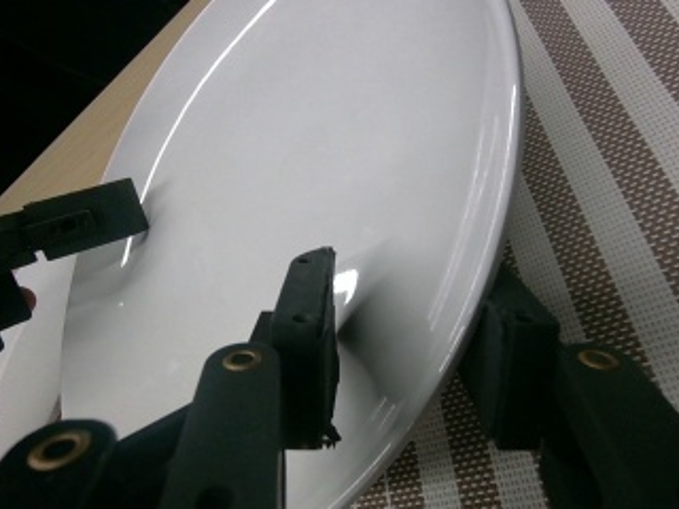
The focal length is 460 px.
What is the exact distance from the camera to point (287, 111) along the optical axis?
0.171m

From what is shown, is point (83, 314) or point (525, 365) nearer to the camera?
point (525, 365)

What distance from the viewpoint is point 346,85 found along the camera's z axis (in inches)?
5.64

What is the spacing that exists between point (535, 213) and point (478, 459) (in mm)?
77

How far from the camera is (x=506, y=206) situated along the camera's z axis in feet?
0.244

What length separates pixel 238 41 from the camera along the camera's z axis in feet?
0.663

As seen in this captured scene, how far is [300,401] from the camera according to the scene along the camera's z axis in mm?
74

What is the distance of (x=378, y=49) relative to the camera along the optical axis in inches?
5.11

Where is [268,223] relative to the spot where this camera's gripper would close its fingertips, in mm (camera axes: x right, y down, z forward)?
(-37, -17, 51)

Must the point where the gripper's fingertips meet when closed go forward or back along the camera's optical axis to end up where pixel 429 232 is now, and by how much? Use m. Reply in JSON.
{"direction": "back", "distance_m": 0.019}

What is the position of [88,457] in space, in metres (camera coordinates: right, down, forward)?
(-0.030, 0.025, 0.056)

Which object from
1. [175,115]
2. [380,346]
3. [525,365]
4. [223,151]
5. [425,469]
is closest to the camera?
[525,365]

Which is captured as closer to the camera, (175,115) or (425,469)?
(425,469)

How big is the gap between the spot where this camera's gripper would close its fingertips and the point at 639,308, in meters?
0.067

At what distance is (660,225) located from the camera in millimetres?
121

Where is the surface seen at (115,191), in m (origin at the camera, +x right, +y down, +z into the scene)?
(-0.092, -0.026, 0.191)

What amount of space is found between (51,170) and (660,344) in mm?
628

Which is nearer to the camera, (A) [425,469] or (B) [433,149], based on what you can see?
(B) [433,149]

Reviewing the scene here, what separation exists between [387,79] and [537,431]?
0.092 metres

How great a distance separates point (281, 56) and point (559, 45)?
0.103m

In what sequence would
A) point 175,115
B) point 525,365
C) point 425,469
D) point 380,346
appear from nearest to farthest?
point 525,365 → point 380,346 → point 425,469 → point 175,115

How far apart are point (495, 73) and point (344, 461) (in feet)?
0.250

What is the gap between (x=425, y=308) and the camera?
8.8cm

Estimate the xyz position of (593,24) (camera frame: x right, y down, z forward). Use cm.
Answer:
(8.8, -8.0, 15.7)

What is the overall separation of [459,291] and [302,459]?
0.150 feet

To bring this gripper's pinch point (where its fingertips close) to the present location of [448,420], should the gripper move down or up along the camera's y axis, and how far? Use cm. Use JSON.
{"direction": "down", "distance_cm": 4.4}

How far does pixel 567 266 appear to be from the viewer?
0.435 feet
